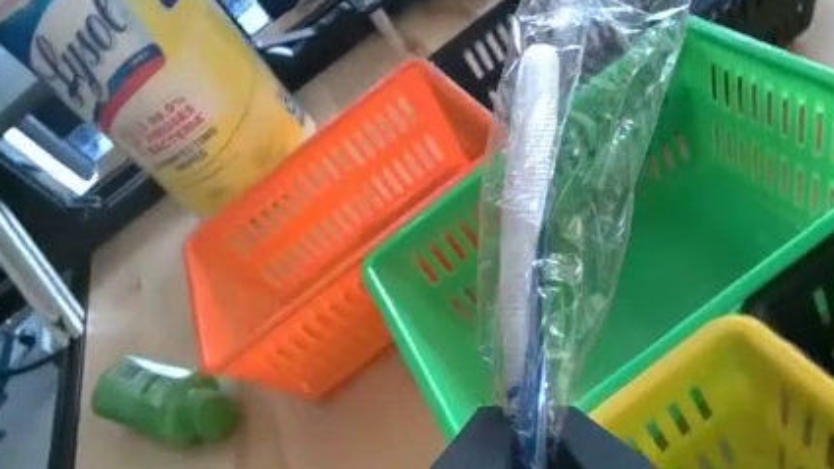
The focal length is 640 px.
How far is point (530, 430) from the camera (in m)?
0.098
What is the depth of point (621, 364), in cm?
22.4
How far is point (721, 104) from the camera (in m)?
0.230
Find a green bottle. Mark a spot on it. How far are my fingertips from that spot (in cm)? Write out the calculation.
Where the fingertips would meet: at (536, 428), depth ≈ 10.9 cm
Green bottle: at (161, 399), depth ≈ 31.3 cm
Forward = object depth − fingertip depth = 31.3 − 10.9 = 20.4 cm
Right of the fingertips ≈ -16.5 cm
Down from the fingertips ≈ 2.1 cm
Distance = √(forward² + right² + down²) = √(20.4² + (-16.5)² + 2.1²) = 26.3 cm
